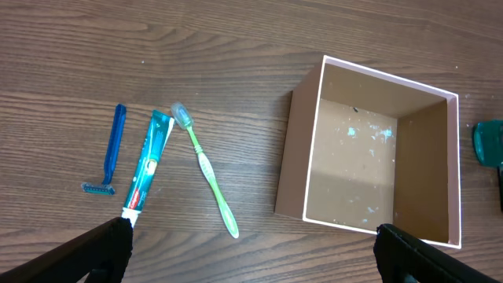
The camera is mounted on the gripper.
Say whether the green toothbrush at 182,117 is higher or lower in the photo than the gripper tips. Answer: Higher
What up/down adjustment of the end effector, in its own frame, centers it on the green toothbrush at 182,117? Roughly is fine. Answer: Down by 4 cm
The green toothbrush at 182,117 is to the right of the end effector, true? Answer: No
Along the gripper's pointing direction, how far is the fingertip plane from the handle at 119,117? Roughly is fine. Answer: 23 cm
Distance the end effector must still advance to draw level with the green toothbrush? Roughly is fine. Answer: 23 cm
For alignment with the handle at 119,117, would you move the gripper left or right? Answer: Left
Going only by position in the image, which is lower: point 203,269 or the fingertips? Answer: Point 203,269
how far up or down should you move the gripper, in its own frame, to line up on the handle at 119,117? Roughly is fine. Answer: Down by 4 cm
